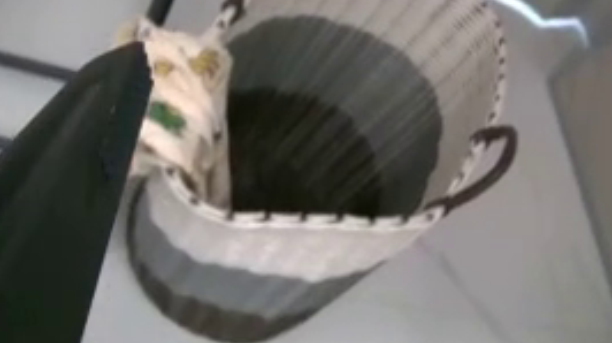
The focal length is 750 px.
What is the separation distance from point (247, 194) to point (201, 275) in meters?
0.362

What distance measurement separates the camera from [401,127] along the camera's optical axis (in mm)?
1104

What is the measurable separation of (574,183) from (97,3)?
98.0 cm

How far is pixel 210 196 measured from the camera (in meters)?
0.771

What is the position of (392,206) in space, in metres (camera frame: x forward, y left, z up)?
(1.070, -0.122, -0.046)

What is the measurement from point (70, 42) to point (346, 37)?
44.9 cm

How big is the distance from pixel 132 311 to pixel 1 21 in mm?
484

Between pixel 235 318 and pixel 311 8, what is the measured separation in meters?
0.406

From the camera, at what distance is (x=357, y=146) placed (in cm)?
116.2

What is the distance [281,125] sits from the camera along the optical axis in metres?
1.165

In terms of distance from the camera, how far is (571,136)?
1.575 meters

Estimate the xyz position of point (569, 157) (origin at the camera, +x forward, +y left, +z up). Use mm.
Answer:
(1535, -548, 30)

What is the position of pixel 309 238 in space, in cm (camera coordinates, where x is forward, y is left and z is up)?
(72.0, -0.4, -6.0)

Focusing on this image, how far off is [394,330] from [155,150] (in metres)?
0.656

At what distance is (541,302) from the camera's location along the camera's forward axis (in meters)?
1.334

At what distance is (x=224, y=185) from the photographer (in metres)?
0.819

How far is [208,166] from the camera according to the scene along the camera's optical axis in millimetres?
728

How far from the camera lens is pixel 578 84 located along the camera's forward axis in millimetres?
1595
